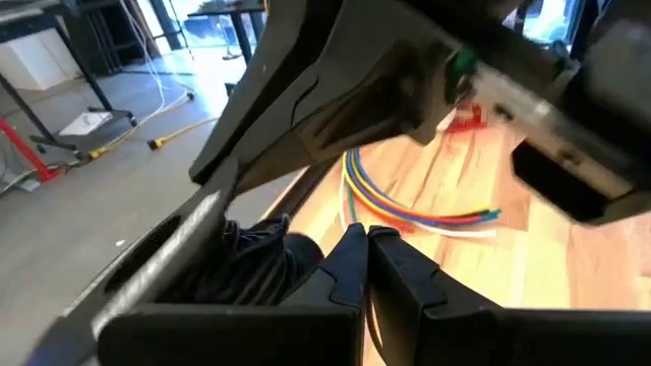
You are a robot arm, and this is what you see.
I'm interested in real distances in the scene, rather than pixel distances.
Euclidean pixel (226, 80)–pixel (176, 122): 72.7 cm.
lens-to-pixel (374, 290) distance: 8.8 cm.
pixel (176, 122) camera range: 256.8 cm.
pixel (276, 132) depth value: 8.7 cm.
